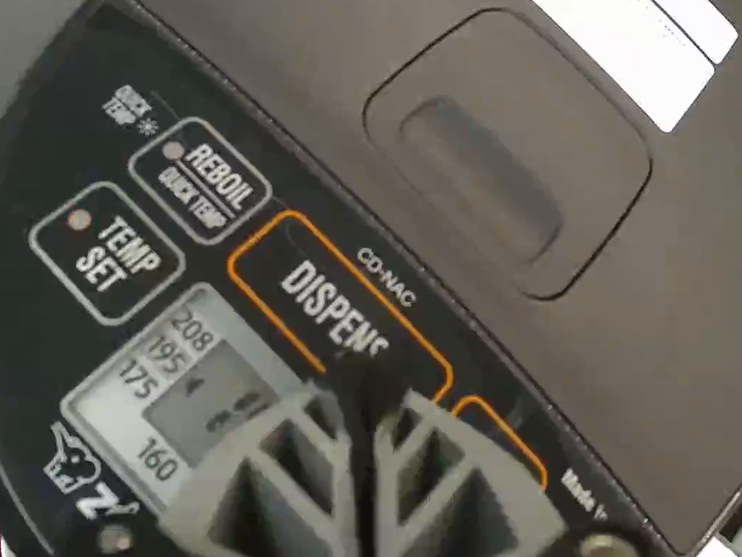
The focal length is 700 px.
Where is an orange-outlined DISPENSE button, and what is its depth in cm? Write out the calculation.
Position in the image: (304, 285)
Edges: (303, 356), (375, 287)
Apparent span = sqrt((375 - 303)**2 + (356 - 287)**2) = 100 px
Actual span ~ 1.8 cm
Distance from the camera = focal length * actual span / apparent span = 700 * 1.8 / 100 = 12.6 cm
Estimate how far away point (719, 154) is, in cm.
17.9
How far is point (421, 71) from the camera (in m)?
0.154
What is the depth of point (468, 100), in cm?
15.4
